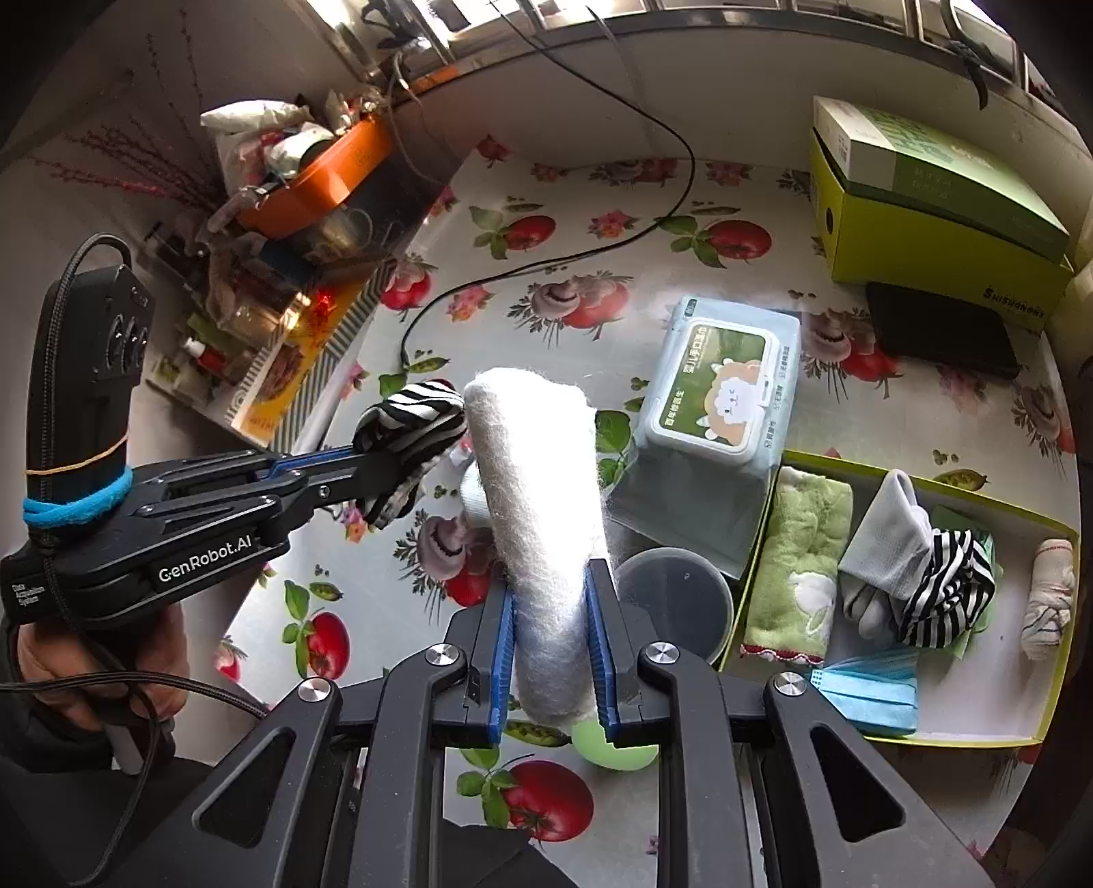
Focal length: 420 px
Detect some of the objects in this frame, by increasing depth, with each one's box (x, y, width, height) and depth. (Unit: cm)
white rolled sock: [464, 368, 143, 359], 11.1 cm
white rolled sock: [839, 470, 93, 130], 16.3 cm
light green round object: [571, 720, 88, 51], 18.0 cm
green rolled towel: [741, 467, 112, 200], 18.8 cm
clear plastic cup: [615, 547, 119, 116], 19.3 cm
wet wipes package: [609, 298, 191, 281], 21.4 cm
orange plastic basket: [238, 116, 155, 123], 41.6 cm

